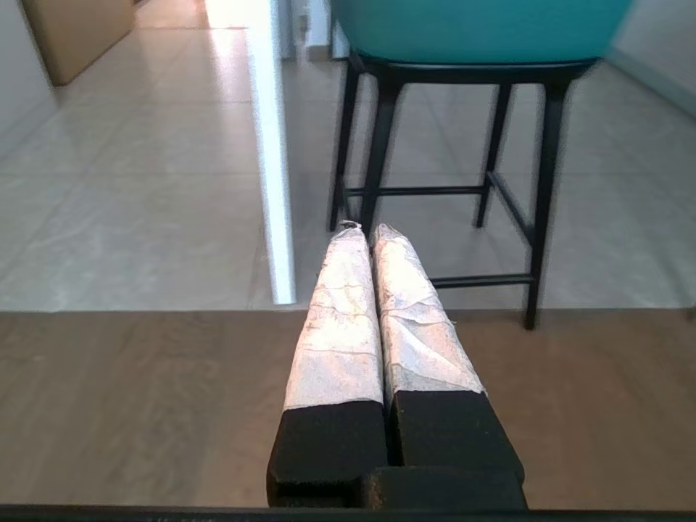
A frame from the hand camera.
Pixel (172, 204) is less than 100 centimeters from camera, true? No.
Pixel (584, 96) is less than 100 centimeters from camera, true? No.
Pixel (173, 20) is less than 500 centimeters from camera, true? Yes.
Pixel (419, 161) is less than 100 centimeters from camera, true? No.
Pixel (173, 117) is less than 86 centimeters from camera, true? No.
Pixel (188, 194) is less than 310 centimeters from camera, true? Yes.
